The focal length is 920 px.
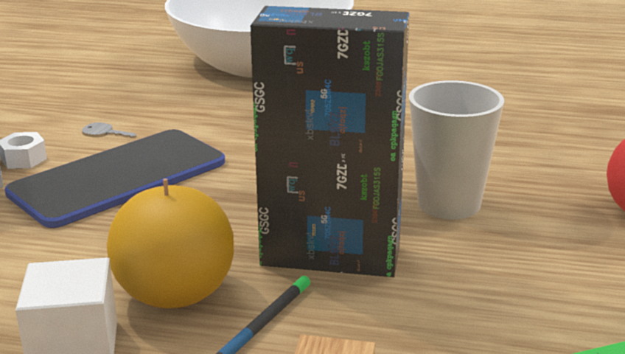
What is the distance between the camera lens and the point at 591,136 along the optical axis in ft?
2.57

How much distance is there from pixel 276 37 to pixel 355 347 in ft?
0.59

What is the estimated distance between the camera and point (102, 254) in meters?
0.62

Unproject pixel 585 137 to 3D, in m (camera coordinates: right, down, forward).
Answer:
(0.231, -0.033, 0.781)

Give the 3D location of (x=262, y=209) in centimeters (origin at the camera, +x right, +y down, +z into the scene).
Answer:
(-3.2, 2.0, 58.5)

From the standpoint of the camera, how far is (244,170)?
2.395 ft

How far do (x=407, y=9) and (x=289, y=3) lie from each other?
17.8cm

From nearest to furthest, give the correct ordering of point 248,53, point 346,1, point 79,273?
point 79,273 → point 248,53 → point 346,1

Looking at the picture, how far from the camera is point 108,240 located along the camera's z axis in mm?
548

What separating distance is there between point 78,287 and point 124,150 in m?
0.26

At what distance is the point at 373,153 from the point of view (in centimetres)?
55.4

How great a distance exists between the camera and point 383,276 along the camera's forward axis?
593 millimetres

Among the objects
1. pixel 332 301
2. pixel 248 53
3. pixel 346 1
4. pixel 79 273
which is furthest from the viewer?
pixel 346 1

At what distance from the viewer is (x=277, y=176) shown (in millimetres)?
573

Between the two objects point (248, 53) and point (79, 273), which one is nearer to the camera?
point (79, 273)

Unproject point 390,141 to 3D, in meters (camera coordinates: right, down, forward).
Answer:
(0.047, -0.021, 0.549)

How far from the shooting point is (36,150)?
2.422 ft

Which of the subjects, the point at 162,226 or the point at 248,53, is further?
the point at 248,53

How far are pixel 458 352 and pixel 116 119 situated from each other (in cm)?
42.2

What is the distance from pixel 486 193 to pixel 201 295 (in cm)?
25.1

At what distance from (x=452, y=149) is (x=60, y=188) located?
0.953 feet

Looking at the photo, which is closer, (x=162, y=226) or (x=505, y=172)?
(x=162, y=226)

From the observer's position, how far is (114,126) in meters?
0.81
